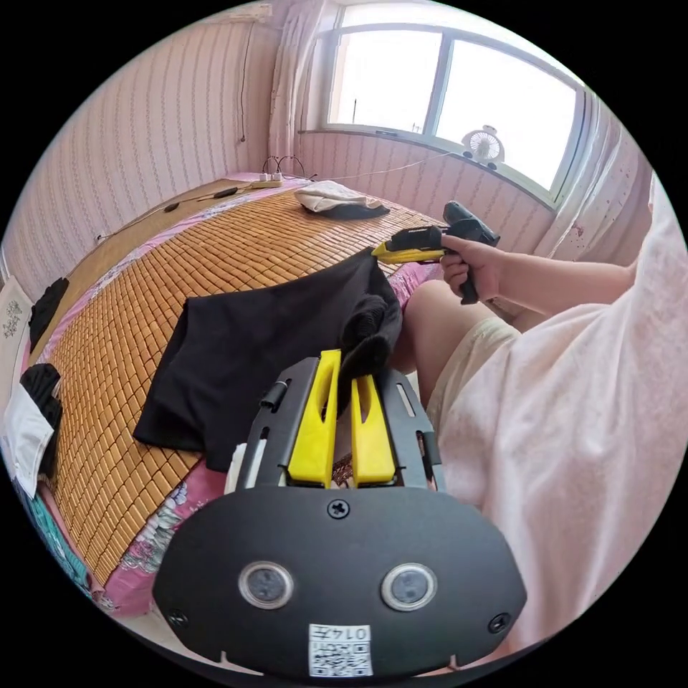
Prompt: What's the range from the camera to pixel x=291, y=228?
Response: Looks like 602 mm.

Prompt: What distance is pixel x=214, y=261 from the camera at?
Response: Roughly 475 mm from the viewpoint.

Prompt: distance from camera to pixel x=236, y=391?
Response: Roughly 283 mm.

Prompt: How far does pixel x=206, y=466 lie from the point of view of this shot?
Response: It's roughly 217 mm from the lens.

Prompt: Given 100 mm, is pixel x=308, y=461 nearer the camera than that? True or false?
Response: True

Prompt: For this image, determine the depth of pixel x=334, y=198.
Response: It's roughly 658 mm from the lens.

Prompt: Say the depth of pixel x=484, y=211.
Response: The depth is 1008 mm.

